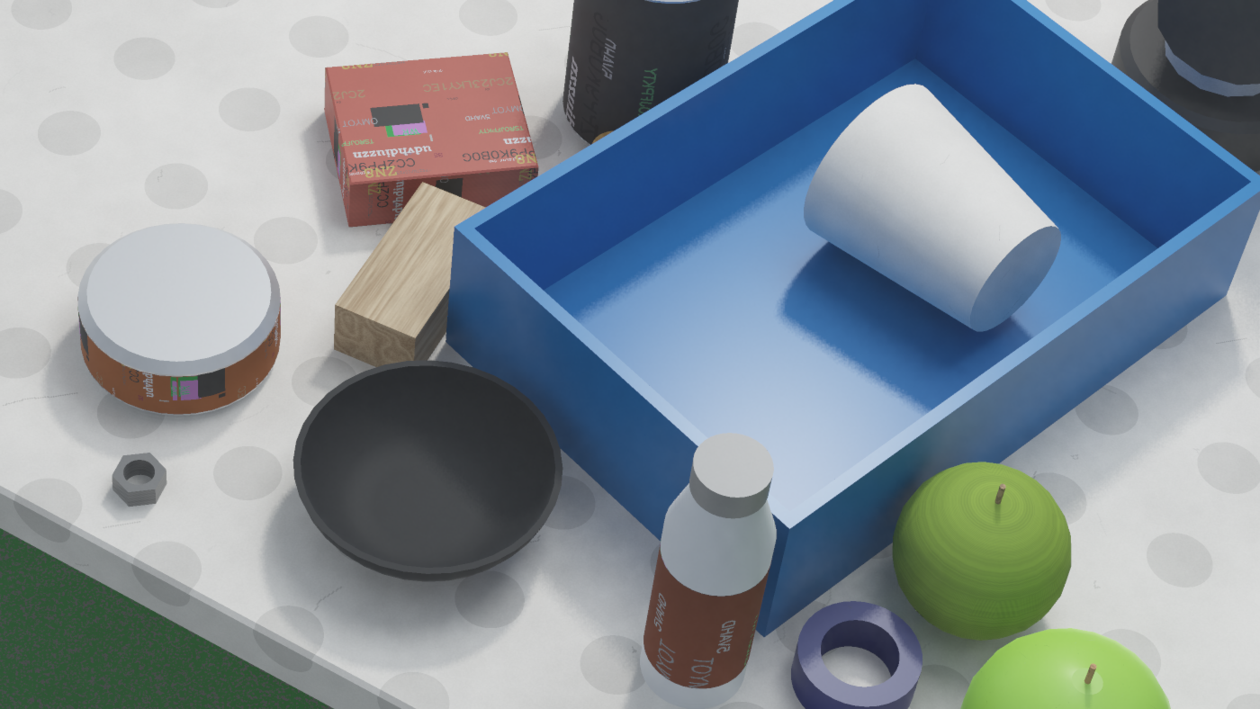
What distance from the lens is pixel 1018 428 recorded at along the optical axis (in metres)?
1.230

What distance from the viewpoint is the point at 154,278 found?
3.990ft

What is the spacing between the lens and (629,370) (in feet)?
3.796

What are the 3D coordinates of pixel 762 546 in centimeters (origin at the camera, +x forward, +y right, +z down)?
(107.7, 5.0, 7.2)

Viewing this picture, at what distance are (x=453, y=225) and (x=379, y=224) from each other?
5.1 centimetres

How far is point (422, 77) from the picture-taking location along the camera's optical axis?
51.81 inches

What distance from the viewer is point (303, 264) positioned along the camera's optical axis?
1276 mm

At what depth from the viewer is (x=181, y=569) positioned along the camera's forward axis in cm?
116.4

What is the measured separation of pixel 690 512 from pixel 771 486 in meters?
0.153

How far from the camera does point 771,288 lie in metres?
1.290

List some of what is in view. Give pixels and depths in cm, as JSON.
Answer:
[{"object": "block", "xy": [403, 284], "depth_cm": 123.4}]

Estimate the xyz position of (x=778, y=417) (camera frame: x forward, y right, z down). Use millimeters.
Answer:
(1242, 64, 27)

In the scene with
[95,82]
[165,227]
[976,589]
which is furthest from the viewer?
[95,82]

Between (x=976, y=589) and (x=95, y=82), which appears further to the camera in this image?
(x=95, y=82)

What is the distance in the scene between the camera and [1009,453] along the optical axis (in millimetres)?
1243

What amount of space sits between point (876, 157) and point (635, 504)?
0.188 meters

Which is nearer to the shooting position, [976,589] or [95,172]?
[976,589]

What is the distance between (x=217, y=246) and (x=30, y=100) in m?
0.153
